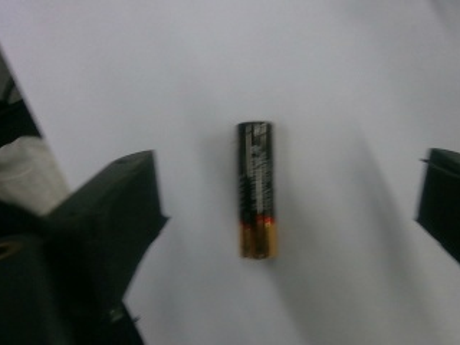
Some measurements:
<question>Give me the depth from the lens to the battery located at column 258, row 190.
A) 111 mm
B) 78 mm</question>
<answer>A) 111 mm</answer>
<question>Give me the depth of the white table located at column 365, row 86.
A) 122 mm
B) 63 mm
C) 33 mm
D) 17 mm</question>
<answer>A) 122 mm</answer>
